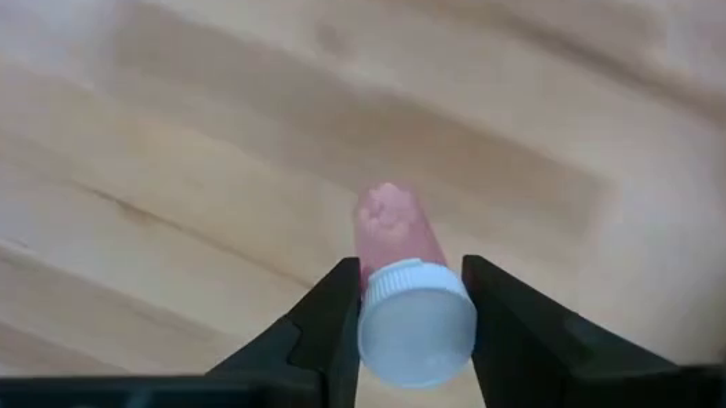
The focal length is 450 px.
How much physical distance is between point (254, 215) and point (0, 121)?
13.5 centimetres

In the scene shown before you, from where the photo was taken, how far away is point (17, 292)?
0.833 ft

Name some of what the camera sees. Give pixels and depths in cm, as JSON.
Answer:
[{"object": "medicine bottle", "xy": [408, 297], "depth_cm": 8.6}]

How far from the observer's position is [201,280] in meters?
0.23

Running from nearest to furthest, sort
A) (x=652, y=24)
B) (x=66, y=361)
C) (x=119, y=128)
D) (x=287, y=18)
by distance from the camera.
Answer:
(x=652, y=24) → (x=287, y=18) → (x=119, y=128) → (x=66, y=361)

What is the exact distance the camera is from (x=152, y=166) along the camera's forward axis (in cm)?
21.4

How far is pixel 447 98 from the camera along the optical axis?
17.9 cm

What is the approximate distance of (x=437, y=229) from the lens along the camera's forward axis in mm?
196

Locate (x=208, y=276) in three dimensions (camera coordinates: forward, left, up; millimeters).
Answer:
(226, 77, -36)

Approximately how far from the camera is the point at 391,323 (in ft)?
0.29

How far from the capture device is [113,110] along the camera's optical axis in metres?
0.21

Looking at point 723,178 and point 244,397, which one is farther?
point 723,178

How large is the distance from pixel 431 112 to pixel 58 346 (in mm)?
247

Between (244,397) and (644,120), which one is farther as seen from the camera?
(644,120)

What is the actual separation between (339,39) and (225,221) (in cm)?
9.9

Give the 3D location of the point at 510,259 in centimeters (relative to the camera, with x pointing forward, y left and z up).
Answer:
(19.3, -6.4, -2.4)

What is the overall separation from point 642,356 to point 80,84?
9.35 inches

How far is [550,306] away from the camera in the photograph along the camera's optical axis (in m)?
0.08
